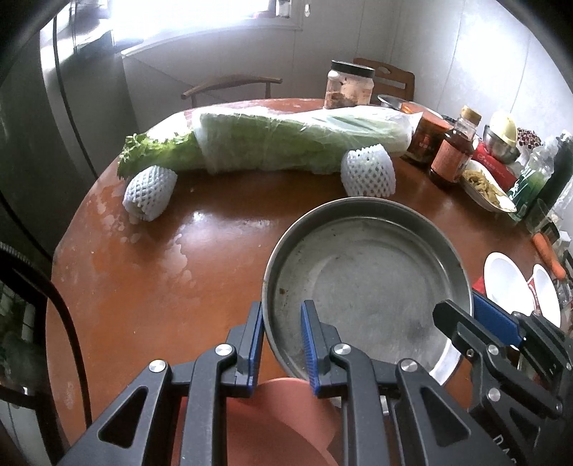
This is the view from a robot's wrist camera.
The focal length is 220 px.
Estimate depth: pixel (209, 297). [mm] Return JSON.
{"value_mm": 174}
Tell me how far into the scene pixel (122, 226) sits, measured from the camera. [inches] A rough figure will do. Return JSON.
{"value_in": 8}
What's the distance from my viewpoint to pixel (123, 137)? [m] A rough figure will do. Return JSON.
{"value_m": 0.69}
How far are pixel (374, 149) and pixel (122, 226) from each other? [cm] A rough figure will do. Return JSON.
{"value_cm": 30}
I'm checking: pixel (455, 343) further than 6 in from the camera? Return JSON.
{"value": false}
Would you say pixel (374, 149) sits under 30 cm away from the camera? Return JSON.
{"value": true}
